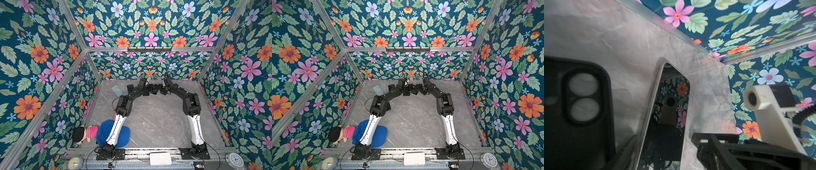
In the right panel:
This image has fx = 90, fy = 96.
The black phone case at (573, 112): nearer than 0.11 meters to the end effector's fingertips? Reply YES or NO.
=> YES.
